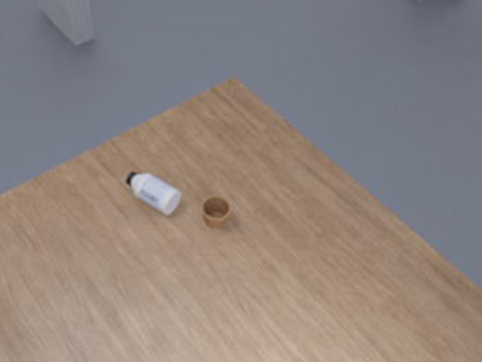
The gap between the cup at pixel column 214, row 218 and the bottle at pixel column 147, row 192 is 6 cm.
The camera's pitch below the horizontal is 51°.
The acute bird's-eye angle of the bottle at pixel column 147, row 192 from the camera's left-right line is 33°.
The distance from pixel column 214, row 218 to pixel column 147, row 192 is 15 cm.
